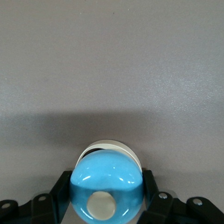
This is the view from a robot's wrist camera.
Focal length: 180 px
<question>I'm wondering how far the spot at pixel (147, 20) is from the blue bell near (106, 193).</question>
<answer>14.0 centimeters</answer>
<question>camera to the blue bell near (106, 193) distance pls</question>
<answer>11.4 centimeters</answer>
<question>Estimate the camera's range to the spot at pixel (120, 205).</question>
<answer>11.9 centimeters</answer>
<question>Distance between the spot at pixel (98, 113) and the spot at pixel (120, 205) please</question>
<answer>7.4 centimeters</answer>
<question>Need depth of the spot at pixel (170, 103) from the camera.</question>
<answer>15.1 centimeters</answer>
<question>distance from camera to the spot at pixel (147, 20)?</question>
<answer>15.2 centimeters</answer>
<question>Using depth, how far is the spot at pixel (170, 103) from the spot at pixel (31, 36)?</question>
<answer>13.5 centimeters</answer>
